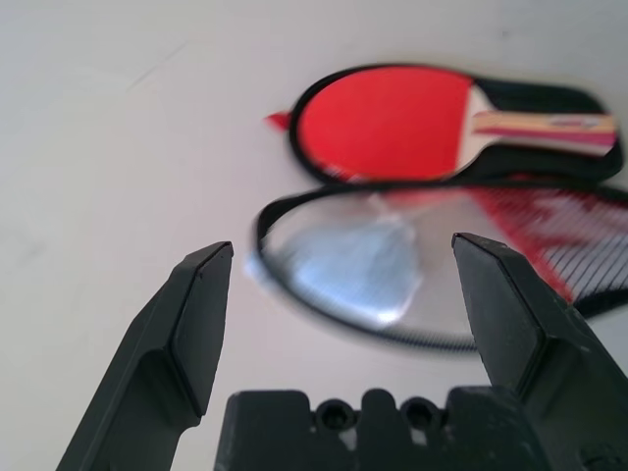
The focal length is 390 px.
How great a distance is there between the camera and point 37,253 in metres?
0.326

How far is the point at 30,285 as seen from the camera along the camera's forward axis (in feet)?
1.011

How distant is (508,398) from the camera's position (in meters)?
0.062

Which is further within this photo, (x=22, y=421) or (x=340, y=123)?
(x=340, y=123)

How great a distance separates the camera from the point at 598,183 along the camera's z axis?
0.960 ft

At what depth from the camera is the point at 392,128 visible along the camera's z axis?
35.4cm

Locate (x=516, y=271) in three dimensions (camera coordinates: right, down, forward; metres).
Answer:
(0.048, 0.008, 0.092)

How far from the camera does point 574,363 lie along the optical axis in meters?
0.070

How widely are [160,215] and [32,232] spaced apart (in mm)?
116

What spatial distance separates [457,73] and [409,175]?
142mm

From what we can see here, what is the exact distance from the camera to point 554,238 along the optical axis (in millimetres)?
262

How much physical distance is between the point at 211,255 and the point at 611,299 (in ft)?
0.824

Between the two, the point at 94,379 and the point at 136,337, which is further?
the point at 94,379

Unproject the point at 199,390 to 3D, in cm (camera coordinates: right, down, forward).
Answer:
(-2.6, 3.5, 8.9)

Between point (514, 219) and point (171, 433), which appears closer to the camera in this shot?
point (171, 433)

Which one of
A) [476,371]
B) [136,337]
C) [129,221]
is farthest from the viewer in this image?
[129,221]

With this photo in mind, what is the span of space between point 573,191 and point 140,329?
1.026 ft

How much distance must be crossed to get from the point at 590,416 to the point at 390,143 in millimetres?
301

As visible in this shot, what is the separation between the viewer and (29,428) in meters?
0.243

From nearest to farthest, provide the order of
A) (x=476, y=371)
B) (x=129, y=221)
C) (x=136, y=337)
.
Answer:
(x=136, y=337), (x=476, y=371), (x=129, y=221)

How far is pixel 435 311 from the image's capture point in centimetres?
25.4

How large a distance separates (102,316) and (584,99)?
440 mm

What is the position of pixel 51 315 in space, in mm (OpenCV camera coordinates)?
(-198, 59, 290)
